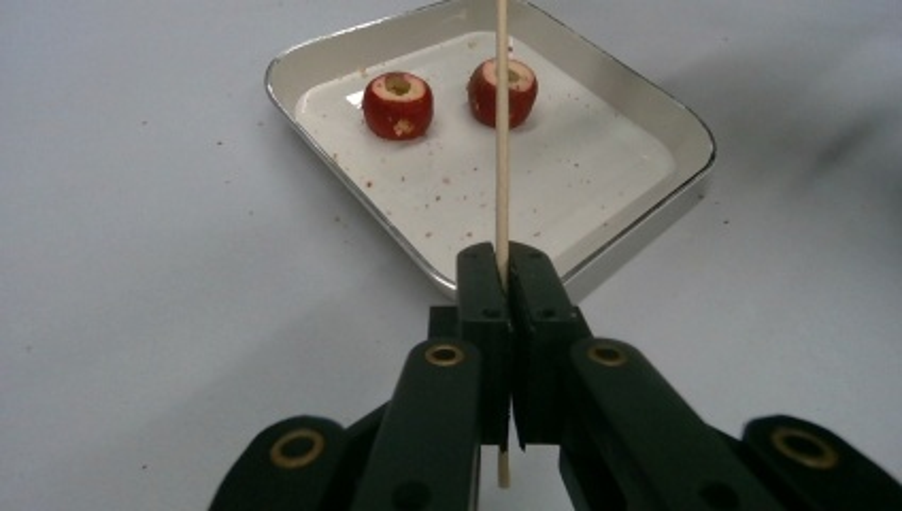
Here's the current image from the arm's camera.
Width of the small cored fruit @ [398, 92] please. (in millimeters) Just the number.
28
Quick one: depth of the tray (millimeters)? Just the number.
209
